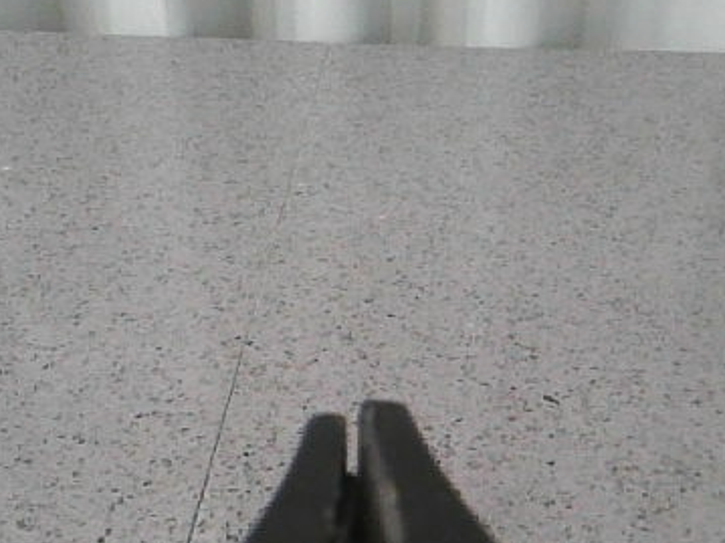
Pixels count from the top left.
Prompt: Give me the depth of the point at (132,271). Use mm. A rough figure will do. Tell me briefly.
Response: The camera is 455mm from the point at (132,271).

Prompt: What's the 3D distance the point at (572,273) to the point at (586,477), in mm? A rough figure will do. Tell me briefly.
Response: Just about 126mm.

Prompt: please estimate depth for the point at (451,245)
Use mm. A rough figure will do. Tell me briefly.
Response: Around 477mm.

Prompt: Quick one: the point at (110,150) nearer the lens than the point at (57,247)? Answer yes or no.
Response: No.

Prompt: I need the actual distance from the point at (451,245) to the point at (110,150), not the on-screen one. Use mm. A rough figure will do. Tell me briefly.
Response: Looks like 208mm.

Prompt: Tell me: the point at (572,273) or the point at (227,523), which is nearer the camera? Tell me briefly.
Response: The point at (227,523) is closer to the camera.

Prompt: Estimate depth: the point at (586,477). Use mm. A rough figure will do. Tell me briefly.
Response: The camera is 355mm from the point at (586,477).

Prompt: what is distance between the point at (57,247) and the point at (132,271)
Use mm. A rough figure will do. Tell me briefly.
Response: 45mm

